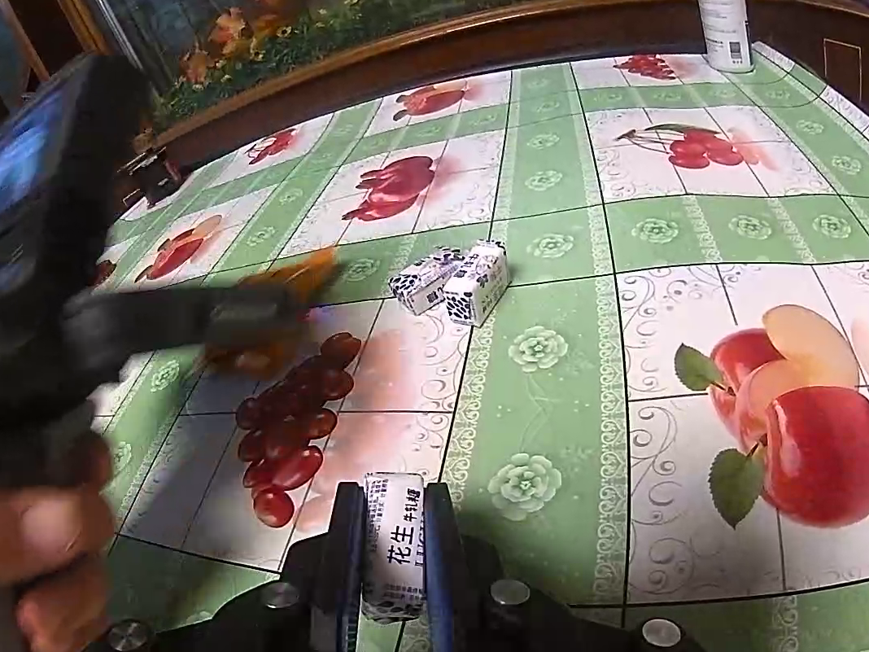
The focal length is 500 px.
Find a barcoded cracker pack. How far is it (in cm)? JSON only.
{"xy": [480, 280], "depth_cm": 19.1}
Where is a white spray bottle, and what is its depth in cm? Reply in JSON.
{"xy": [724, 0], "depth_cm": 25.9}
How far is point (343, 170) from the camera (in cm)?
38.3
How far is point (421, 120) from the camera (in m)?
0.413
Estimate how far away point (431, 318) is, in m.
0.215
